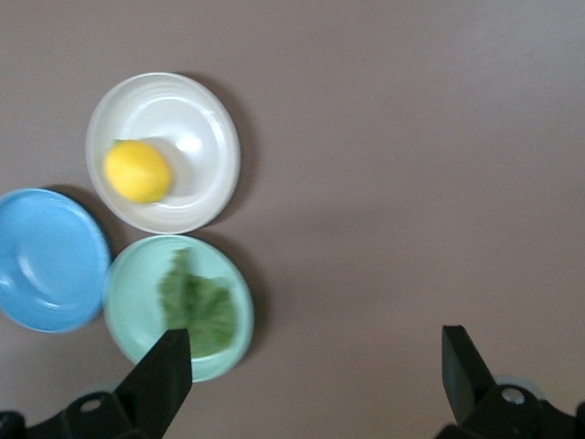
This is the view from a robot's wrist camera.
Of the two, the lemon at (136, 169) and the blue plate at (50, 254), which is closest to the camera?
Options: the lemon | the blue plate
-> the lemon
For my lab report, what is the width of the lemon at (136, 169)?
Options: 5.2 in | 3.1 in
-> 3.1 in
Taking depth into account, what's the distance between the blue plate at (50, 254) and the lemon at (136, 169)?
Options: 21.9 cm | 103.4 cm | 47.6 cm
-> 21.9 cm
